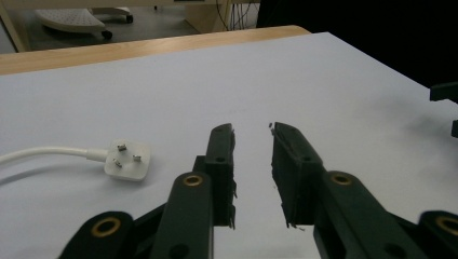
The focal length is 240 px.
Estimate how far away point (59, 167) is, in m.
0.220
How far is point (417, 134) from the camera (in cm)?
35.3
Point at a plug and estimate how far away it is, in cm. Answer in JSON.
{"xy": [129, 153], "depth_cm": 21.0}
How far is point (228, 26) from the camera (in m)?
1.648
